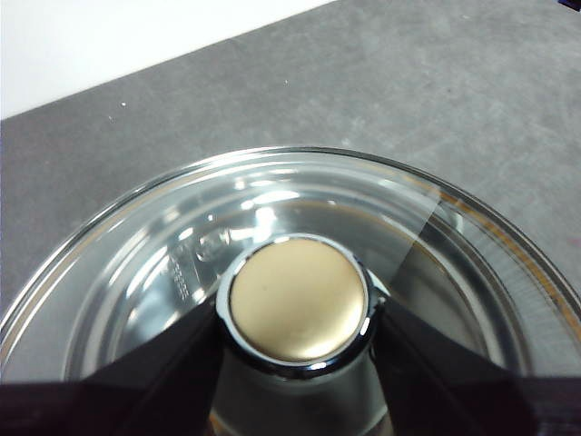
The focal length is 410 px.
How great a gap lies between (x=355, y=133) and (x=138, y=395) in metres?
0.485

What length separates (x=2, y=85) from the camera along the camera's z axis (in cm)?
48.9

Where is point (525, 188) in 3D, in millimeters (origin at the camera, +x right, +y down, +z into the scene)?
(260, -34, 473)

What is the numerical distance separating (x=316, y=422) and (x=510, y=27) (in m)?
0.780

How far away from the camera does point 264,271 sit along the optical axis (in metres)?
0.109

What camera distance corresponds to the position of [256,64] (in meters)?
0.614

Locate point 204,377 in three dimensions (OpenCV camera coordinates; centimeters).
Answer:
(-2.3, 4.0, 10.3)

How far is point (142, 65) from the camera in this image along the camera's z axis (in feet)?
1.938

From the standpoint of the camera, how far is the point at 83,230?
0.191 meters

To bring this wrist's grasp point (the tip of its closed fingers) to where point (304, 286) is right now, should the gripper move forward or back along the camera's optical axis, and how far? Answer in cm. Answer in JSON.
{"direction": "back", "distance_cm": 2.7}

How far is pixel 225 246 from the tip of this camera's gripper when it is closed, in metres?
0.086

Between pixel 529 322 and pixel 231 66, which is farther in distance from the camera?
pixel 231 66

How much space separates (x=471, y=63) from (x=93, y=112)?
0.544 m

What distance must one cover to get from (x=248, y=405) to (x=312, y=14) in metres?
0.723

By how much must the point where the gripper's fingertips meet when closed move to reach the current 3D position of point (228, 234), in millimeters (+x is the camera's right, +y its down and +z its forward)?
(-35, -19, 79)

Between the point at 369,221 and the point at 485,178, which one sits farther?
the point at 485,178

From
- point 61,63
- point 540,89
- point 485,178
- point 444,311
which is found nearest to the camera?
point 444,311

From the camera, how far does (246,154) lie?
0.221 m

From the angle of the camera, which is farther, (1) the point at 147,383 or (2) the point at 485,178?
(2) the point at 485,178

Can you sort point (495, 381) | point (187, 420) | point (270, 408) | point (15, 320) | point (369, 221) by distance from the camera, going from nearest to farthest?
point (495, 381), point (187, 420), point (270, 408), point (15, 320), point (369, 221)

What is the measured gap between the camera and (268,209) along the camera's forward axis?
0.716 feet

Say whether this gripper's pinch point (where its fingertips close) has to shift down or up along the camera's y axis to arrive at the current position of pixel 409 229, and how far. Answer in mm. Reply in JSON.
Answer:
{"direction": "up", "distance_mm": 21}

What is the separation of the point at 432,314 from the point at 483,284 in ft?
0.089

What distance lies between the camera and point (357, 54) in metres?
0.637

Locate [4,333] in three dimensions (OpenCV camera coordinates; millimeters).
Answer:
(-116, 46, 164)

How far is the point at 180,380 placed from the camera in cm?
8.8

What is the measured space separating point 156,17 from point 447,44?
44.0 cm
